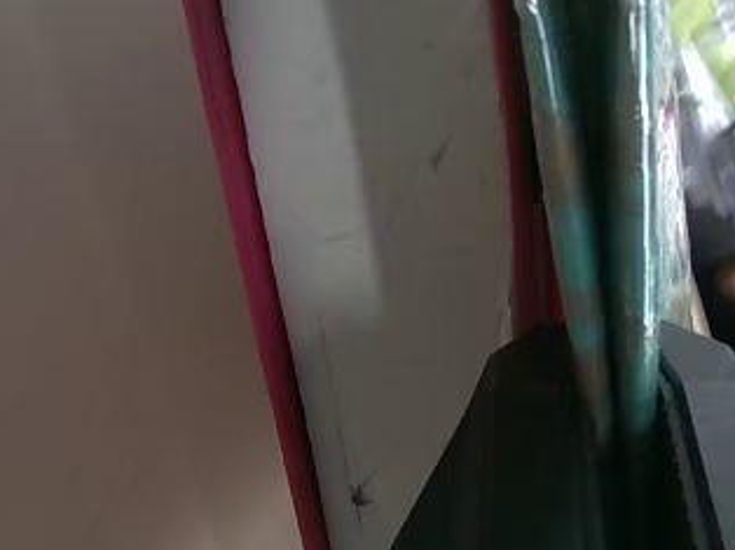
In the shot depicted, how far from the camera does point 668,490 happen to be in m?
0.065

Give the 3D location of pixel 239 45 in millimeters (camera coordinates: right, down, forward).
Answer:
(-15, -27, 112)

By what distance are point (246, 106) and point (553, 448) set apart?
0.063 metres

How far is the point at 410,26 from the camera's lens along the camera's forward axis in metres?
0.104

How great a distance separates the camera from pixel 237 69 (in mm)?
112

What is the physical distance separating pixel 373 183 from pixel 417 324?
17 millimetres

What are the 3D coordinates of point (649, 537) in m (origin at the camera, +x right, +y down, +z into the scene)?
(0.022, 0.021, 0.069)

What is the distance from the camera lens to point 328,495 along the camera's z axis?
12.8 centimetres

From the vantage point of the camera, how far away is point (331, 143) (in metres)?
0.110

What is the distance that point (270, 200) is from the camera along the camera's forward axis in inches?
4.47

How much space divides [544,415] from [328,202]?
49 millimetres

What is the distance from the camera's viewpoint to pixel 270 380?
0.400 feet

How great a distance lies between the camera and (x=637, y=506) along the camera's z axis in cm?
7.1

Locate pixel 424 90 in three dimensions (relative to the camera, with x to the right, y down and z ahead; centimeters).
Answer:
(0.7, -2.1, 10.5)

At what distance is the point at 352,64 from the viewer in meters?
0.107
